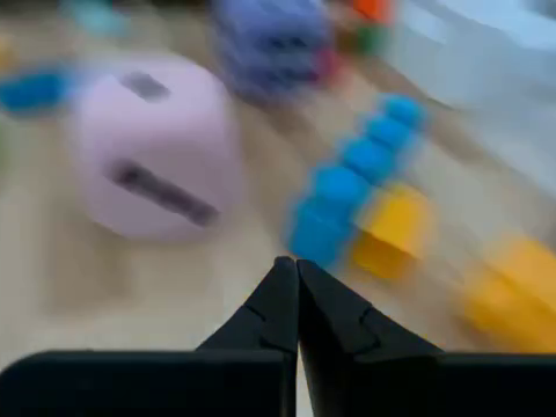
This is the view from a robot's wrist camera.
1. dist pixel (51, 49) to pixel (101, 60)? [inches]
About 2.2 in apart.
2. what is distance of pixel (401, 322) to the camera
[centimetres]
Its depth is about 21.0 cm.
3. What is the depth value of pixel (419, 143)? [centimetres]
Roughly 33.4 cm from the viewpoint.
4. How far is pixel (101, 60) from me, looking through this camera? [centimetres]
Close to 36.6 cm.
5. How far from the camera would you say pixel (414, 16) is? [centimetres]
Roughly 36.9 cm.
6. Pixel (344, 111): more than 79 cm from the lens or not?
no
